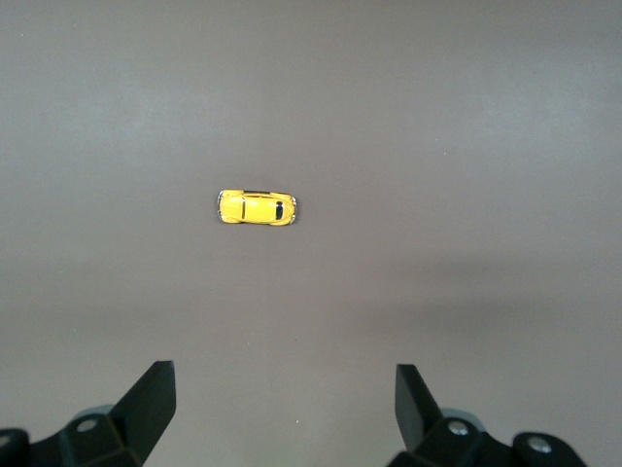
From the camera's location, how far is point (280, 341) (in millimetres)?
586

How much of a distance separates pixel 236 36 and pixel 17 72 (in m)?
0.31

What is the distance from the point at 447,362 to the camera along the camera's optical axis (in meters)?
0.59

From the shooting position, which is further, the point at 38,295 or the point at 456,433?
the point at 38,295

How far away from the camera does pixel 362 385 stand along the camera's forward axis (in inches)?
23.61

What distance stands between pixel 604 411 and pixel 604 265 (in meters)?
0.25

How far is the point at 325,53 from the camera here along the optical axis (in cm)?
51.6

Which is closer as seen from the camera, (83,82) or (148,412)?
(148,412)

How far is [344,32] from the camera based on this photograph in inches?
20.14

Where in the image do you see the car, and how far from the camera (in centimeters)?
(258, 206), 51.6 centimeters

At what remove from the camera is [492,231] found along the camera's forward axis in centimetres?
56.0

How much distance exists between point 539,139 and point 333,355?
44.3cm

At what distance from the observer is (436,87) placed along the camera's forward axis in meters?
0.53

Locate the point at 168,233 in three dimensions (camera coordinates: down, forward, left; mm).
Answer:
(-2, 558, 215)

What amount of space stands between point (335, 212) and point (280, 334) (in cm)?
20.7

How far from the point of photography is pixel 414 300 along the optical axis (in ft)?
1.89

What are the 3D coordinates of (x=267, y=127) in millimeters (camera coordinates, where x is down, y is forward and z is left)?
(-152, 534, 65)

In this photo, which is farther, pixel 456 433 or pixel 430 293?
pixel 430 293
